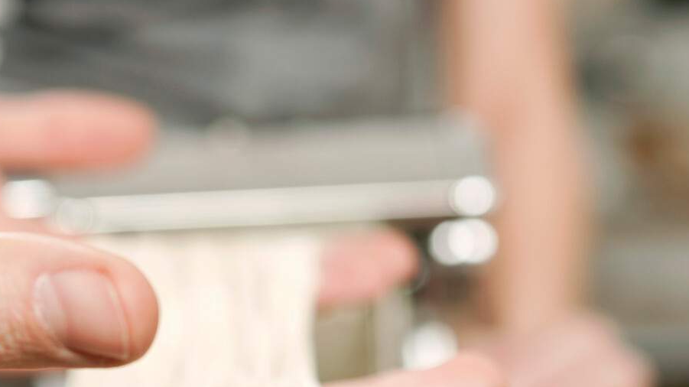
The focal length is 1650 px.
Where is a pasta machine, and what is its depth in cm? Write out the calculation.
Pixel: (287, 181)
Opposite edges: (6, 190), (490, 181)
Size in pixels = √((490 - 6)² + (190 - 181)²) = 484 px
Physical size ≈ 18.0 cm
Distance from the camera = focal length · physical size / size in pixels = 1650 · 18.0 / 484 = 61.4 cm
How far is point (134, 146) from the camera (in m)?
0.649
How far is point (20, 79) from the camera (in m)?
0.819
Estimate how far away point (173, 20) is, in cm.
78.6
